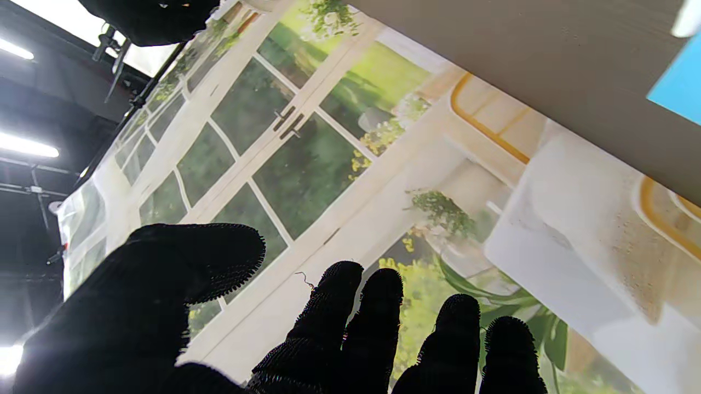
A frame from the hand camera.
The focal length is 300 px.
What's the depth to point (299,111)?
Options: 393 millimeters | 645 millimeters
645 millimeters

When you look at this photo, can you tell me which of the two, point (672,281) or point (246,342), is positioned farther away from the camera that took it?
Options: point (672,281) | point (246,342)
point (246,342)

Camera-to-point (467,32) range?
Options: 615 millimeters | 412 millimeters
412 millimeters

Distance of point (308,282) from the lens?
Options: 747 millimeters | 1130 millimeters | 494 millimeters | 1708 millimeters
494 millimeters

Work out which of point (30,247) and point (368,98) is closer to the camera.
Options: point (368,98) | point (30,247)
point (368,98)

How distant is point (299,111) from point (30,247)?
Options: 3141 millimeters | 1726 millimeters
3141 millimeters

